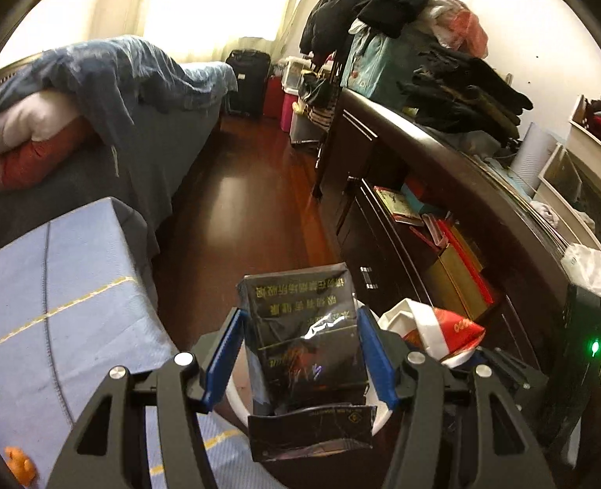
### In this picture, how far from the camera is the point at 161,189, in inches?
I'd say 25.8 in.

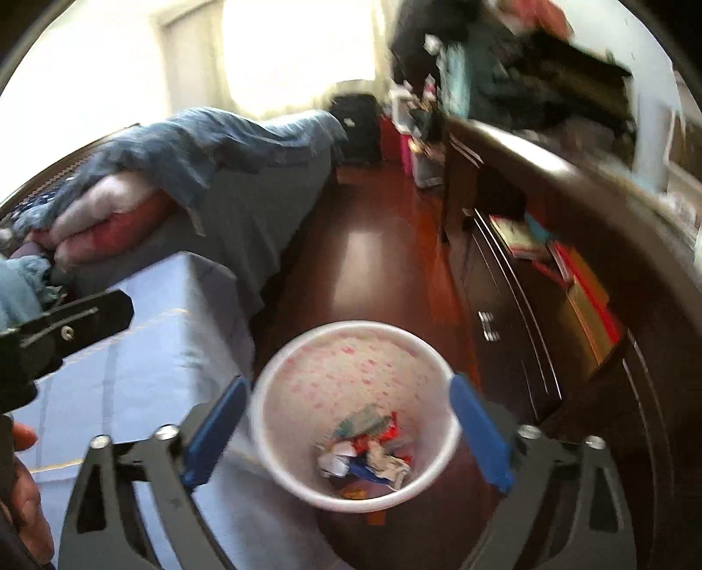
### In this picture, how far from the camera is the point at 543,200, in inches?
I'd say 12.9 in.

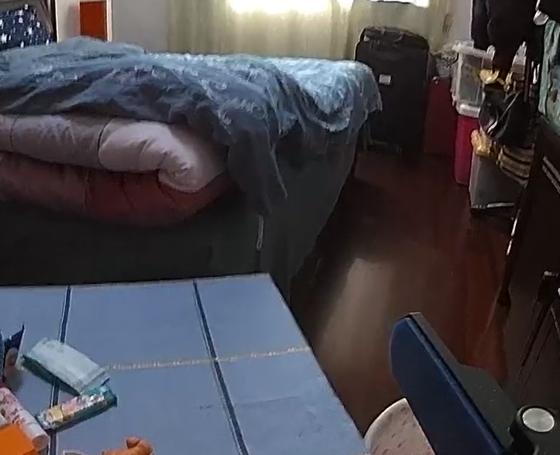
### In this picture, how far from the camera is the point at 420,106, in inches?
I'd say 106.2 in.

